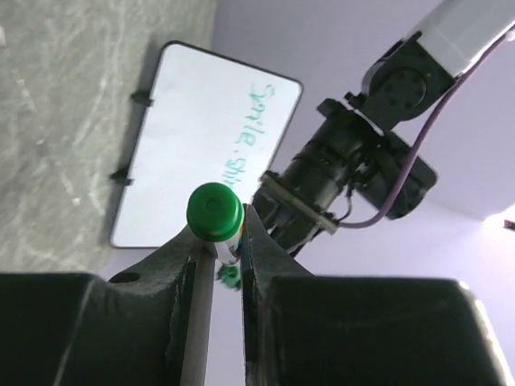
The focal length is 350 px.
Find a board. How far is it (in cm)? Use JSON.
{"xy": [217, 118], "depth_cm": 65.4}
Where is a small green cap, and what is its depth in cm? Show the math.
Pixel: (215, 212)
Edge pixels: (214, 183), (214, 241)
Size in the image = 241 - 183 = 58 px
True size ≈ 1.7 cm
Distance = focal length · true size / size in the image = 350 · 1.7 / 58 = 10.3 cm
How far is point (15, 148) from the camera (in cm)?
37.0
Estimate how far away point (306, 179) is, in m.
0.33
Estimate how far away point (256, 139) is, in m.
0.72
